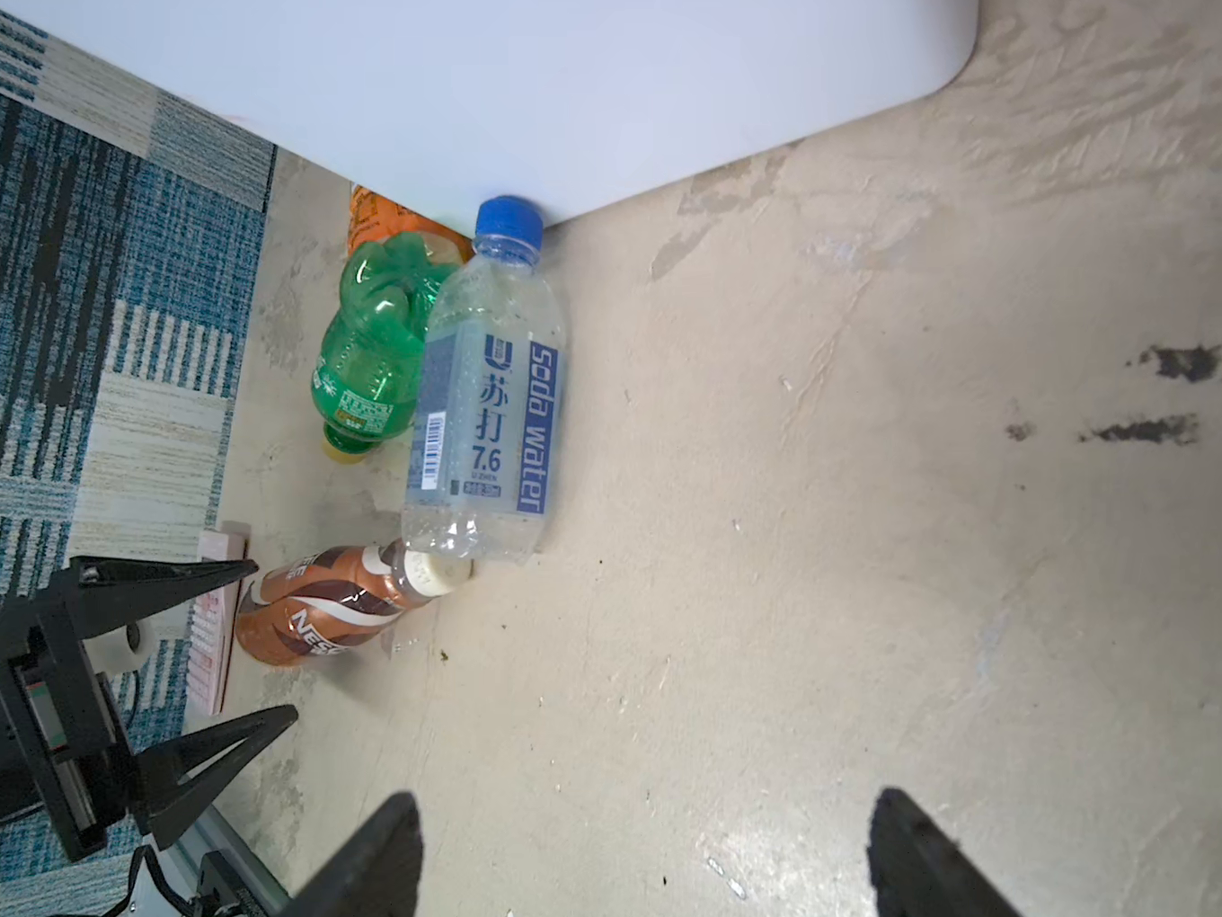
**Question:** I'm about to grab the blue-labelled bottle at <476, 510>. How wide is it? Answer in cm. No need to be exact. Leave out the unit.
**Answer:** 6

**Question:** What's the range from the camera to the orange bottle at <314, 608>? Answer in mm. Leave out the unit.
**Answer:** 332

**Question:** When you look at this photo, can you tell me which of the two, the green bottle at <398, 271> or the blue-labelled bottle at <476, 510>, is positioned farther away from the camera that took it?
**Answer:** green bottle

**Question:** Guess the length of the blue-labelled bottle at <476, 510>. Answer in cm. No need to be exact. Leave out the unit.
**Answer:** 16

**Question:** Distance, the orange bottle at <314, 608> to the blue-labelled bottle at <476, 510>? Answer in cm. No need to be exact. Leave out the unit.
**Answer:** 14

